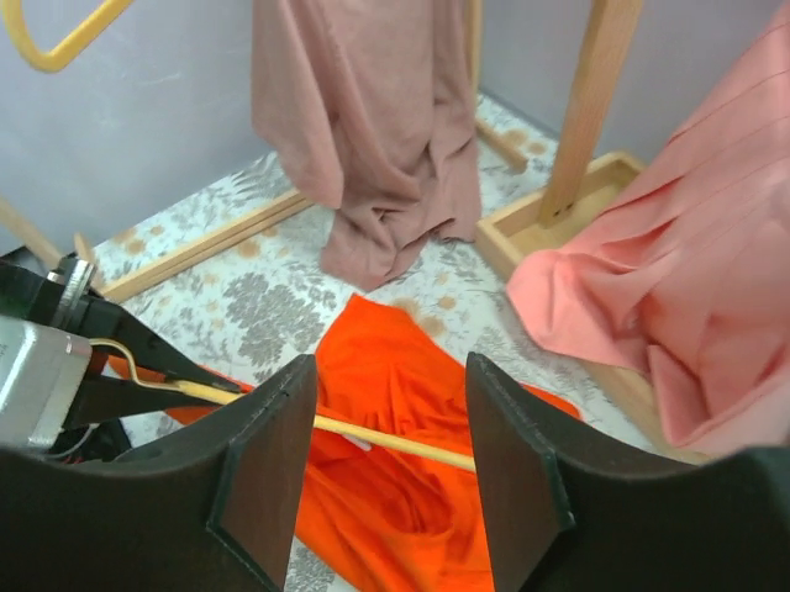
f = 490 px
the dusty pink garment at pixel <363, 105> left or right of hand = left
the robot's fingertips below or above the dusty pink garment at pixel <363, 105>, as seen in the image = below
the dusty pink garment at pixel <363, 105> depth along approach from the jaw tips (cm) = 38.5
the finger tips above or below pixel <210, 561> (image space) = above
